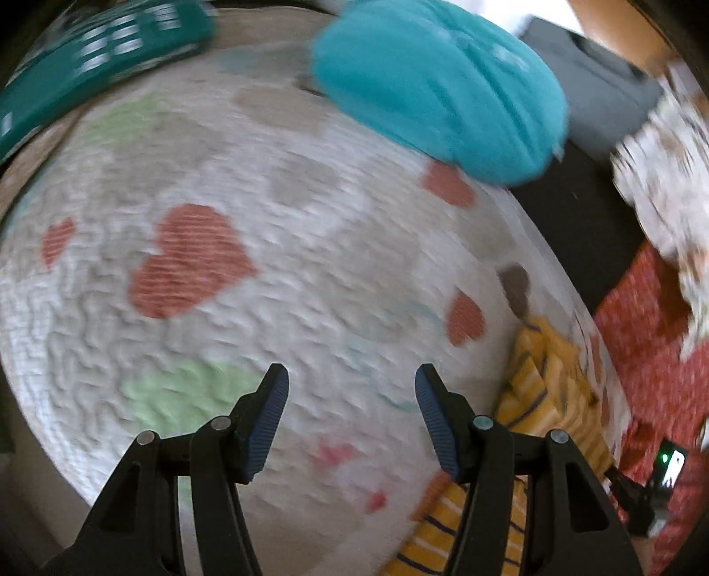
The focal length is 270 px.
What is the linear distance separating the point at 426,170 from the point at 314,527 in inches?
15.35

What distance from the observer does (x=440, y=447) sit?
77 millimetres

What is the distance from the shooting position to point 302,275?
0.209 m

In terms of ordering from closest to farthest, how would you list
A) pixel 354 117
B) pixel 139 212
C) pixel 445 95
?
pixel 139 212 < pixel 445 95 < pixel 354 117

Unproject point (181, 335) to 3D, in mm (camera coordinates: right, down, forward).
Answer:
(-113, 24, 155)

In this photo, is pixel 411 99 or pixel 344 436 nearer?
pixel 344 436

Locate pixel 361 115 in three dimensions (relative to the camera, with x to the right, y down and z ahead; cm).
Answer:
(1.1, -20.7, 25.8)

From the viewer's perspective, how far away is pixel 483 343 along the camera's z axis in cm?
26.7

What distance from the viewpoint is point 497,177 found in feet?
1.008

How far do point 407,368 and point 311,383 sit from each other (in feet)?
0.276

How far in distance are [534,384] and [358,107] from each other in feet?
1.158

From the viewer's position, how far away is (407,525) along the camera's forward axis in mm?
165

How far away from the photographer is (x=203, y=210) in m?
0.187

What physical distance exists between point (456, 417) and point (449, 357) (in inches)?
6.91

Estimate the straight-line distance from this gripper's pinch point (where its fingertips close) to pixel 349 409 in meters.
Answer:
0.074

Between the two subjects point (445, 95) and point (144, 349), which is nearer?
point (144, 349)

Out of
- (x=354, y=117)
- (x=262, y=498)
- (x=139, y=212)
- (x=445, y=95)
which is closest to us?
(x=262, y=498)

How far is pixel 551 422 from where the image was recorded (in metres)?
0.218

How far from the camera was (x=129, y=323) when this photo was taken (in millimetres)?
139

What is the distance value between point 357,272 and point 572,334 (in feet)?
1.297

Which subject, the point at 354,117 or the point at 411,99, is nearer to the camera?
the point at 411,99

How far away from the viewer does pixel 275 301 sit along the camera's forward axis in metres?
0.193

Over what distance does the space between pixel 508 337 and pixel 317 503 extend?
0.268m

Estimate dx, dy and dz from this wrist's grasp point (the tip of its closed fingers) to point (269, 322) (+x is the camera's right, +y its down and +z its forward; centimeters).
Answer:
(-5.8, -1.9, 5.6)

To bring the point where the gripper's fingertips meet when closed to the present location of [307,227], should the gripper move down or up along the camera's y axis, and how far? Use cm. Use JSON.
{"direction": "up", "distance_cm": 9.6}

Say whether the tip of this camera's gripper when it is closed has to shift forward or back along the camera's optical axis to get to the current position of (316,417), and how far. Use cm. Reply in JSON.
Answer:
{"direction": "forward", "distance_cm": 4.5}

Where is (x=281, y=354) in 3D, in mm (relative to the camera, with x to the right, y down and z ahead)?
(-49, 38, 182)
